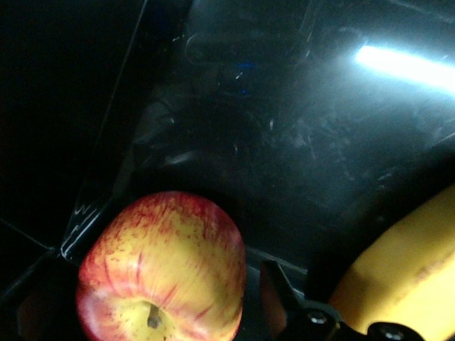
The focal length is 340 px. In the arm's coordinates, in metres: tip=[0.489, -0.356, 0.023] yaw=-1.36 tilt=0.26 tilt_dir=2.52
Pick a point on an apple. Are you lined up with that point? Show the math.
Apple: at (160, 287)
Spot straight below the gripper: (160, 279)
Gap right in the picture ≈ 0.011 m
Gap up in the picture ≈ 0.026 m, after correcting for the viewing angle (in raw pixels, the point is below the landing spot)
Picture right, in the arm's axes = (cos(yaw), sin(yaw)) = (cos(-1.36), sin(-1.36)) = (0.209, -0.978)
Picture up, in the arm's axes = (-sin(yaw), cos(yaw)) = (0.978, 0.209)
Move = gap right · picture right + gap up · picture up = 0.011 · (0.209, -0.978) + 0.026 · (0.978, 0.209) = (0.028, -0.005) m
New position = tip + move = (0.489, -0.356) + (0.028, -0.005) = (0.517, -0.361) m
Length of the move = √(0.028² + (-0.005)²) = 0.028 m
Lined up (within 0.02 m)? 0.028 ≥ 0.02, so no
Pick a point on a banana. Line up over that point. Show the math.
Banana: at (402, 282)
Spot straight below the gripper: (160, 279)
Gap right in the picture ≈ 0.102 m
Gap up in the picture ≈ 0.016 m
Picture right, in the arm's axes = (cos(yaw), sin(yaw)) = (cos(-1.36), sin(-1.36)) = (0.209, -0.978)
Picture up, in the arm's axes = (-sin(yaw), cos(yaw)) = (0.978, 0.209)
Move = gap right · picture right + gap up · picture up = 0.102 · (0.209, -0.978) + 0.016 · (0.978, 0.209) = (0.037, -0.096) m
New position = tip + move = (0.489, -0.356) + (0.037, -0.096) = (0.526, -0.452) m
Length of the move = √(0.037² + (-0.096)²) = 0.103 m
Lined up before the move (within 0.02 m)? 0.103 ≥ 0.02, so no
